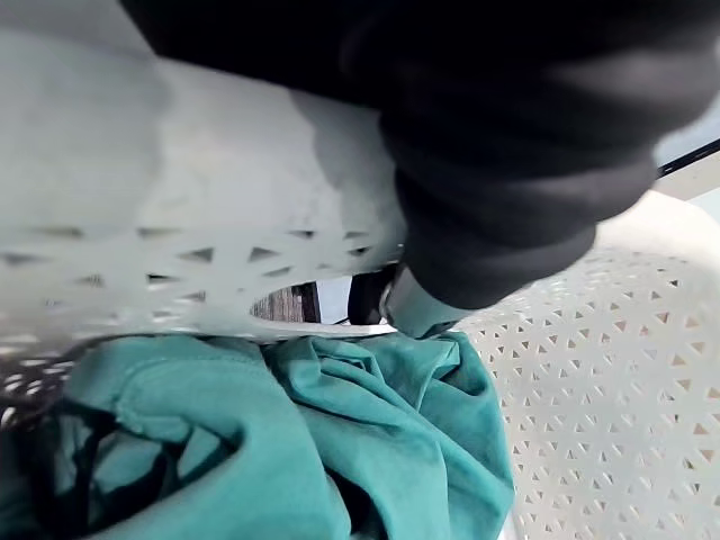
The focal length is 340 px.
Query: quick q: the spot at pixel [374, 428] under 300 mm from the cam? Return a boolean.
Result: True
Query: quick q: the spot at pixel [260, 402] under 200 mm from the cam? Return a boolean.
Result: True
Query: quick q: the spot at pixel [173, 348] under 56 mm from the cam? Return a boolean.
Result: False
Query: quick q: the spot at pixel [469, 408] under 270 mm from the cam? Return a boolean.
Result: True
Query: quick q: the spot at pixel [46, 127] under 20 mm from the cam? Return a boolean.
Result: False
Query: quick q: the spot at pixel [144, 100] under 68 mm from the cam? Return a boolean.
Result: True
